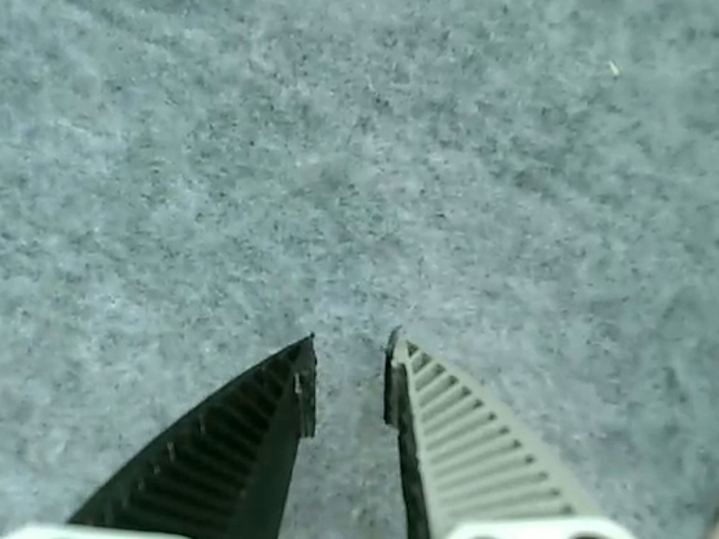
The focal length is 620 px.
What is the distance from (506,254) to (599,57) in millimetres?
41

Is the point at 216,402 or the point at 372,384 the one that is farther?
the point at 372,384

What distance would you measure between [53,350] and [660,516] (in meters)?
0.13

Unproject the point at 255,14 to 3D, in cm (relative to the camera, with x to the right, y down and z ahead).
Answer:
(-2.0, -4.8, 11.8)

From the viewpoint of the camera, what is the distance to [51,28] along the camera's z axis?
0.12m

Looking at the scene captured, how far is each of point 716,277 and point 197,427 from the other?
0.10 meters

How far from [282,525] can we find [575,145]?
0.10 metres

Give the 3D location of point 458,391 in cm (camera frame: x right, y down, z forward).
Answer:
(1.7, 2.1, 10.7)

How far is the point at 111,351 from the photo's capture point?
12.8cm

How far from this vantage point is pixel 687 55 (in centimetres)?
12.2

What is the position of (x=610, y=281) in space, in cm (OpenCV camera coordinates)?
(5.1, 0.2, 12.9)

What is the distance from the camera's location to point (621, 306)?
0.13 metres

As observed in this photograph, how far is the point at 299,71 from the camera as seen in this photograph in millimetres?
120

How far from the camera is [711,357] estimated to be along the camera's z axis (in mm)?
132

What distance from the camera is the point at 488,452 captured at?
0.304ft

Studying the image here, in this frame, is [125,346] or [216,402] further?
[125,346]

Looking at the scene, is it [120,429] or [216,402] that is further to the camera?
[120,429]

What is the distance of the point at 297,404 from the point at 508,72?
2.95 inches

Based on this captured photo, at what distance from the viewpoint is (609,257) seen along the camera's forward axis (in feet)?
0.42

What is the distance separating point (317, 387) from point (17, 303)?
6.4cm

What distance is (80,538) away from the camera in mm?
73
